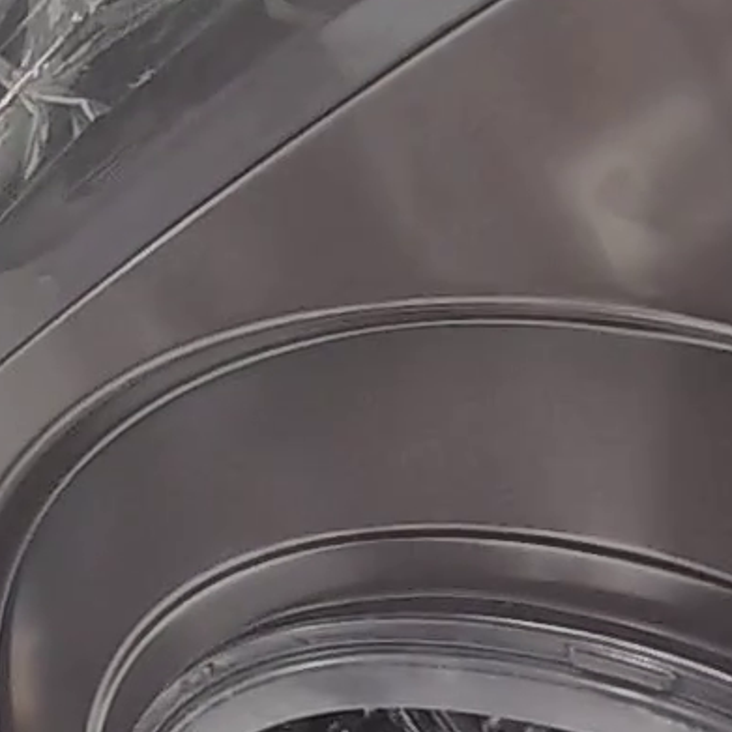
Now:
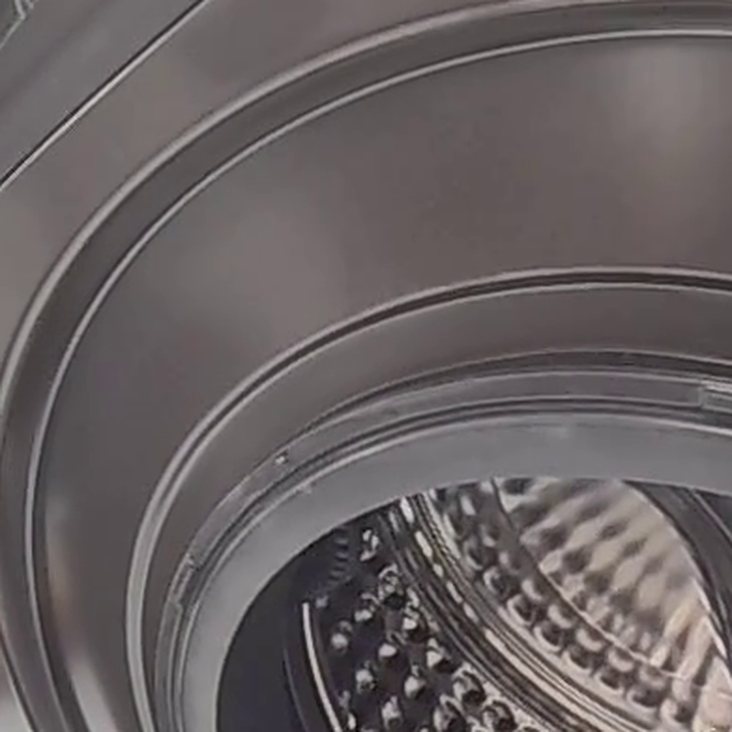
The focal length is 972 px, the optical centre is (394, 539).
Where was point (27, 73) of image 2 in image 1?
out of view
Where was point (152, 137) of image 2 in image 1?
[83, 381]
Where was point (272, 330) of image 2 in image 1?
[198, 555]
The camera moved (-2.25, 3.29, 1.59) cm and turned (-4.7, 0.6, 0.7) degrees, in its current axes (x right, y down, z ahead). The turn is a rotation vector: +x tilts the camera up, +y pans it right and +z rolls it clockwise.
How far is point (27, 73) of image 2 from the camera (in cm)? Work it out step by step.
Match in image 1: out of view, so can't triangulate
Depth ≈ 19.6 cm
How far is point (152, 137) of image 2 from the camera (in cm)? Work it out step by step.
Match in image 1: (83, 381)
Lens distortion: too large to triangulate
Depth ≈ 19.5 cm
